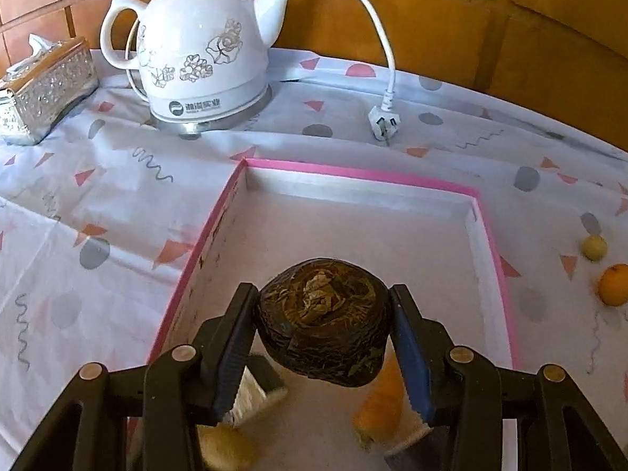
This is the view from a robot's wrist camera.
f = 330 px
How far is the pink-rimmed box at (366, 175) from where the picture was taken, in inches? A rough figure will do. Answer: Estimated at 9 in.
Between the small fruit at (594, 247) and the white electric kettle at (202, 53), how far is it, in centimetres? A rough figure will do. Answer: 41 cm or so.
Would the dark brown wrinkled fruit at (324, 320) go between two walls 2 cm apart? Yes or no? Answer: No
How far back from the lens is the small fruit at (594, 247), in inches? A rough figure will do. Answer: The small fruit at (594, 247) sits about 9 in away.
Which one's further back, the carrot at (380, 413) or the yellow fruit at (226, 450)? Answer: The carrot sits farther back.
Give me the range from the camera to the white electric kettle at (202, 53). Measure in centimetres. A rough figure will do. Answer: Close to 27 cm.
